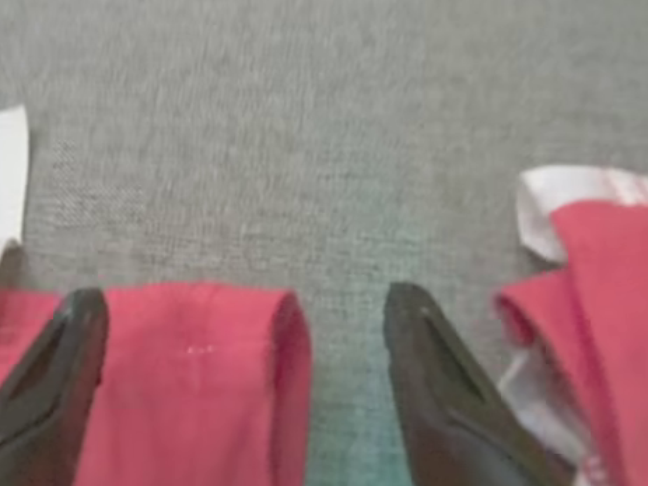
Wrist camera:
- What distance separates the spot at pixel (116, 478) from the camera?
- around 10.0 centimeters
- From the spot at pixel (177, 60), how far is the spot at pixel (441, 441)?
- around 11.1 centimeters
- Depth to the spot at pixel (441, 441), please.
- around 8.2 centimeters
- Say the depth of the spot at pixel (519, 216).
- around 13.1 centimeters
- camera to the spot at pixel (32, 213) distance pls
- around 13.3 centimeters
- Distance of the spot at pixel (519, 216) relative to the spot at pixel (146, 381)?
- around 7.3 centimeters
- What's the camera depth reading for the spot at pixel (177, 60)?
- around 15.8 centimeters
